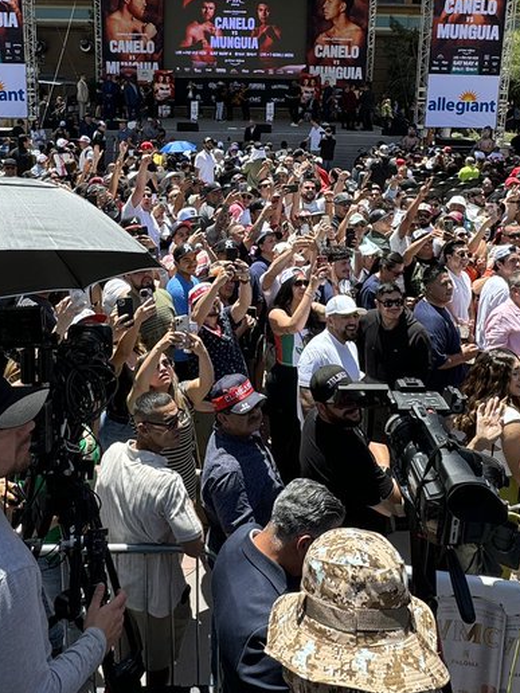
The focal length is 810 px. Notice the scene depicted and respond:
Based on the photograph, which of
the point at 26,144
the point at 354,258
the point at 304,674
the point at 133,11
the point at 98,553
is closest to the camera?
the point at 304,674

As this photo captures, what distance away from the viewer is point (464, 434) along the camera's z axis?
3982mm

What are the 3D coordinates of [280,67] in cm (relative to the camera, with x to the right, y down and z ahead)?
(75, -1026, 2870)

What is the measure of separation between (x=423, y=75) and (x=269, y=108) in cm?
742

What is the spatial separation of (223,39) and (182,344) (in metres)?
26.5

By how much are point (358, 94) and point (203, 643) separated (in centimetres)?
2663

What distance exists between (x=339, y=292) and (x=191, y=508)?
3163 millimetres

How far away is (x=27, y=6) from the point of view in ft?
66.5

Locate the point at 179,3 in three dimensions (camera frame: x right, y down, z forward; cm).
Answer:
(-297, -1262, 2834)

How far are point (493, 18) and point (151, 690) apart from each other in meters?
20.4

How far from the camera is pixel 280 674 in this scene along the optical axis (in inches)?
87.2

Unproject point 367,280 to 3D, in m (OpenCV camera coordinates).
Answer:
(0.83, -0.53, 6.27)

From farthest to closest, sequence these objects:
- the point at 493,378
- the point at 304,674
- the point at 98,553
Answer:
the point at 493,378, the point at 98,553, the point at 304,674

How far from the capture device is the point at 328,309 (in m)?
4.75

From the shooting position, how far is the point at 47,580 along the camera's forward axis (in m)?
2.64

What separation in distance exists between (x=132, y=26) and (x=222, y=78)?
3.79 metres

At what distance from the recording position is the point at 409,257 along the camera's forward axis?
696 cm

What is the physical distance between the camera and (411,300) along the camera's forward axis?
6.55 m

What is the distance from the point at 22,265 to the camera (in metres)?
3.42

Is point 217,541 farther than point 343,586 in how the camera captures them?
Yes

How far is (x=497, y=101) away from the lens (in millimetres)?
20838

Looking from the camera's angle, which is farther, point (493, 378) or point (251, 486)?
point (493, 378)

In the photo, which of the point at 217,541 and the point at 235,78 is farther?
the point at 235,78
